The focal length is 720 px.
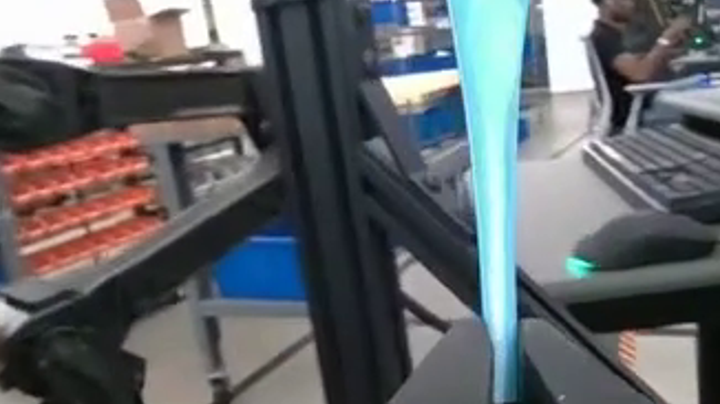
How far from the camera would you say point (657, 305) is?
57.1cm

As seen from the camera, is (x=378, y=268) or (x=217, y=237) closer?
(x=378, y=268)

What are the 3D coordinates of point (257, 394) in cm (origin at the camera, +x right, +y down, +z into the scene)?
(-35.8, 68.6, 256.4)

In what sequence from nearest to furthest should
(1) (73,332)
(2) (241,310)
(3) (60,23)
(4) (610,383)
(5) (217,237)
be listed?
1. (4) (610,383)
2. (1) (73,332)
3. (5) (217,237)
4. (2) (241,310)
5. (3) (60,23)

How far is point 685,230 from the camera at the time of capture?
597 mm

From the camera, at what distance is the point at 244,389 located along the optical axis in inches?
102.06

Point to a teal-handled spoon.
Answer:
[489, 118]

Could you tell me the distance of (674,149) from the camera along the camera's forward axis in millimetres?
912

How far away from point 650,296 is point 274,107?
0.39m

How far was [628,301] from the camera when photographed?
1.871 ft

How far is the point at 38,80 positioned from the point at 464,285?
299 mm

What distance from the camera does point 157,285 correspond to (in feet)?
1.70

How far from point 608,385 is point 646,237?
1.856 feet

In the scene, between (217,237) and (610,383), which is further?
(217,237)

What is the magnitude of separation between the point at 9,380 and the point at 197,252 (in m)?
0.15

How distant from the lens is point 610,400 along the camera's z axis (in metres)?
0.07

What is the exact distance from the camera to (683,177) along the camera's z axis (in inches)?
29.82

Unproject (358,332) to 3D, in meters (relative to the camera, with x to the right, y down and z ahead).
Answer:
(0.000, 0.059, 0.322)
